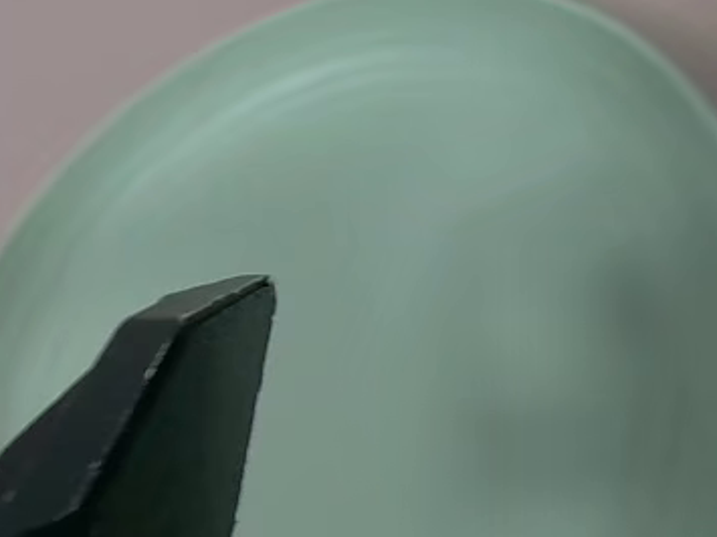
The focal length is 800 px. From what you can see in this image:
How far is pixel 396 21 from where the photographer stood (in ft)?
0.68

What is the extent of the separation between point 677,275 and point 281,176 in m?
0.10

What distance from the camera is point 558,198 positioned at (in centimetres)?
17.0

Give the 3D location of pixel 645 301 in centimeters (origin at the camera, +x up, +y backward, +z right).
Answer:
(-0.7, -15.1, 5.6)

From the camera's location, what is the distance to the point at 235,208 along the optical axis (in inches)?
8.27

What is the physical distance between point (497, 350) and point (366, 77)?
86mm

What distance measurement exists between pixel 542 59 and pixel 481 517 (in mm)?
105

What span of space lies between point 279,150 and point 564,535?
121 mm

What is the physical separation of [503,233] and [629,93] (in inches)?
1.64

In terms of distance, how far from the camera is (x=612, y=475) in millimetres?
141

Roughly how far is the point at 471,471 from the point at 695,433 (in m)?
0.04

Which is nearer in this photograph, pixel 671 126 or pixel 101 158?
pixel 671 126

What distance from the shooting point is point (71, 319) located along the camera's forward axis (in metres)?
0.22

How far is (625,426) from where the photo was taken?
14.3cm

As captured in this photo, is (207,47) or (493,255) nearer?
(493,255)

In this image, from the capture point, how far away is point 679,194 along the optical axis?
15.5 cm

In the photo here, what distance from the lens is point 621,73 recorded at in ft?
0.56

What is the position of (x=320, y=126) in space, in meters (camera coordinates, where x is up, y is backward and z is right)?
(0.038, -0.210, -0.010)

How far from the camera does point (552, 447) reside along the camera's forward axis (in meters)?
0.15

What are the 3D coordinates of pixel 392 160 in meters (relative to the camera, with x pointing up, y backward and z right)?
(0.027, -0.196, 0.009)
